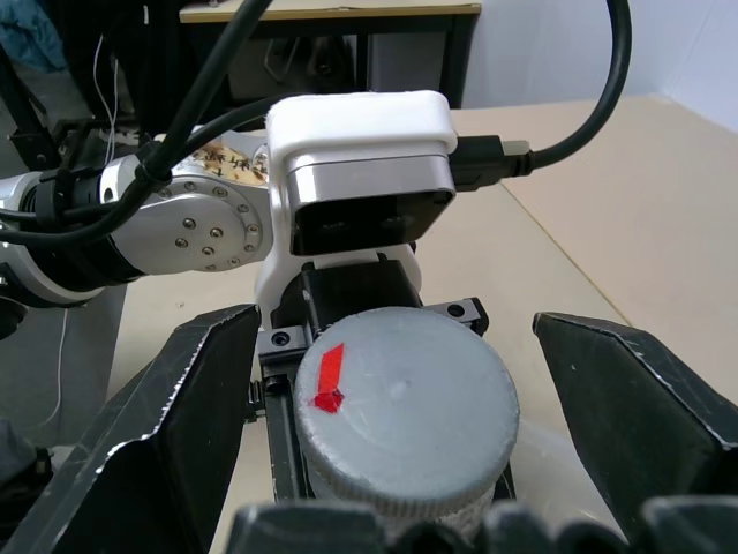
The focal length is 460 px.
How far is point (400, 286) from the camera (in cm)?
14.6
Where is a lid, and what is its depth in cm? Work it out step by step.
Pixel: (404, 397)
Endpoints: (296, 377), (512, 450)
Size in pixels = sqrt((512 - 296)^2 + (450 - 377)^2) = 228 px
True size ≈ 4.6 cm
Distance = focal length * true size / size in pixels = 460 * 4.6 / 228 = 9.3 cm
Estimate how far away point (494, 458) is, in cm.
8.6
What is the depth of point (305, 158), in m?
0.103
